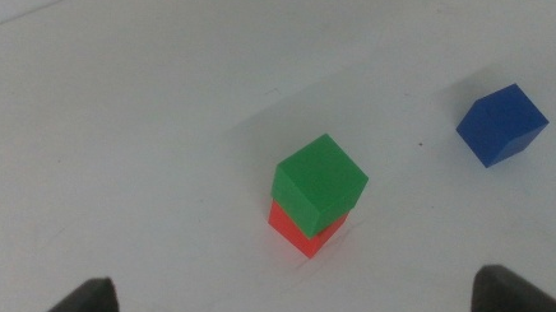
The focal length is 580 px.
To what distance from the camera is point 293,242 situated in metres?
0.49

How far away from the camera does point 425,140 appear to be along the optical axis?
57.9 cm

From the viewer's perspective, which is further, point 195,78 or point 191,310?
point 195,78

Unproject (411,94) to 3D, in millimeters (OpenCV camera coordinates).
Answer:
(140, -64, 610)

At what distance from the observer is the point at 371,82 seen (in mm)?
615

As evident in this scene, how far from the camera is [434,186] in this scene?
21.71 inches

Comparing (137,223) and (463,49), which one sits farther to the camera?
(463,49)

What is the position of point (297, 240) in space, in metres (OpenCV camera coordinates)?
(0.016, 0.070, 0.480)

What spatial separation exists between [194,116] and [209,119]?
15mm

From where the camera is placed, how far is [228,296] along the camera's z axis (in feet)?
1.55

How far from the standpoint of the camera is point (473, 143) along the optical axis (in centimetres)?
56.9

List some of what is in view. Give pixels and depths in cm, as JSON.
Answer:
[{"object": "blue cube", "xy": [500, 124], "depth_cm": 52.7}]

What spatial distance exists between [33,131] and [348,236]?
30.8 centimetres

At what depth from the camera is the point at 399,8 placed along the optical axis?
0.68m

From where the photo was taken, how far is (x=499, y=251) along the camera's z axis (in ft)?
1.70

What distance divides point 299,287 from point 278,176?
0.376 ft

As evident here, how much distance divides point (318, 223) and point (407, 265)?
12.7 centimetres

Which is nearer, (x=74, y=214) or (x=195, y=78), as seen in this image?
(x=74, y=214)
